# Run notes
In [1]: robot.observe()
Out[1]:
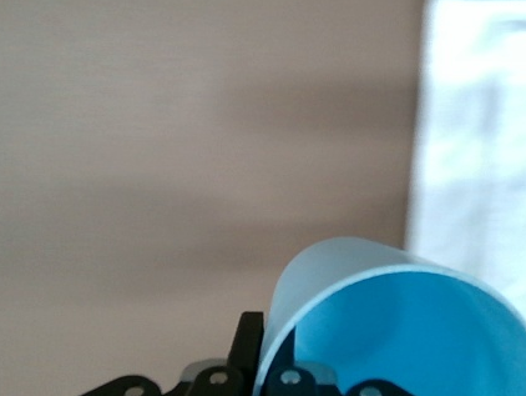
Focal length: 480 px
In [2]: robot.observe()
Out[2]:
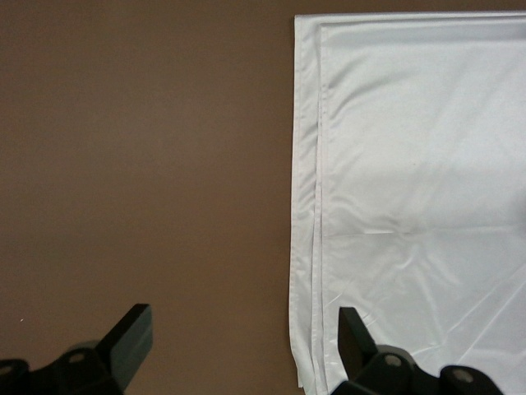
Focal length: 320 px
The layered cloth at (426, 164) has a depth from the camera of 551 mm.
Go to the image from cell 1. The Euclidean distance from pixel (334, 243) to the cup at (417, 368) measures 75 mm.
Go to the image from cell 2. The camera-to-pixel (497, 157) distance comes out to 547 mm.
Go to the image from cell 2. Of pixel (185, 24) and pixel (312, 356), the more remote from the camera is pixel (312, 356).
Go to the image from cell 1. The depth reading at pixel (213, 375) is 123 mm.
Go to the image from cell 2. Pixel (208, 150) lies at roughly 554 mm from the camera.
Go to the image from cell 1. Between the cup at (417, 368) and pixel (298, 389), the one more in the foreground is pixel (298, 389).
